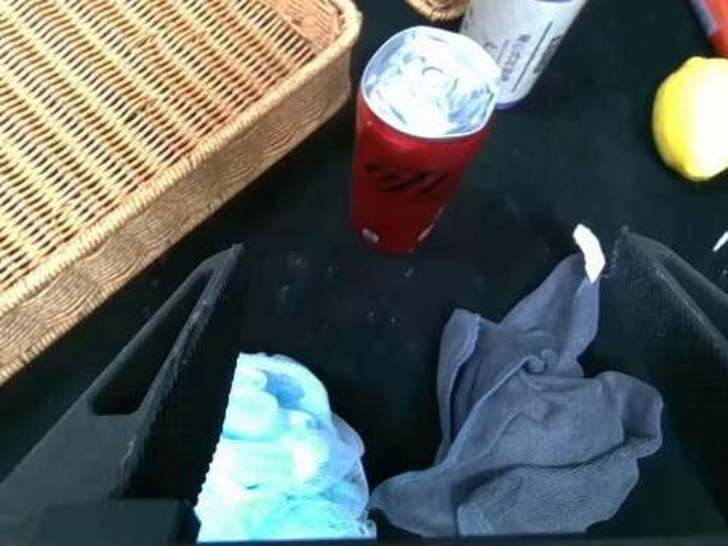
Operator: From the middle of the image, which direction, left or right, should a sideways sweep go so that it meets the grey cloth seen at (x=549, y=431) on its way to the border?
Robot: Right
Operator: If this image were split down the middle into two tiles, which tile would hold the part of the grey cloth seen at (x=549, y=431), right or left?
Robot: Right
